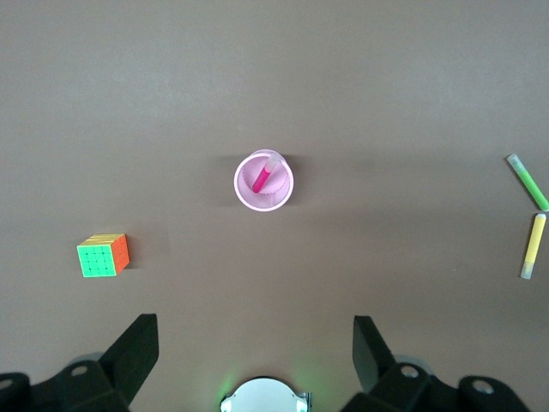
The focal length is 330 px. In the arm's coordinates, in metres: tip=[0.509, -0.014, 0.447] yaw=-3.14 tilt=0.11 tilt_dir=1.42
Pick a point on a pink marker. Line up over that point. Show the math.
Pink marker: pixel (275, 159)
Where the gripper would land: (274, 202)
Offset right in the picture ≈ 0.004 m
Offset up in the picture ≈ 0.070 m
Picture right, in the arm's axes = (cos(yaw), sin(yaw)) = (cos(-3.14), sin(-3.14)) = (-1.000, -0.002)
Picture up, in the arm's axes = (-sin(yaw), cos(yaw)) = (0.002, -1.000)
Move = offset right · picture right + offset up · picture up = 0.004 · (-1.000, -0.002) + 0.070 · (0.002, -1.000) = (-0.004, -0.070) m
New position = tip + move = (0.509, -0.014) + (-0.004, -0.070) = (0.505, -0.084) m
Length of the move = √((-0.004)² + (-0.070)²) = 0.070 m
Lined up before moving (within 0.02 m)? 0.070 ≥ 0.02, so no
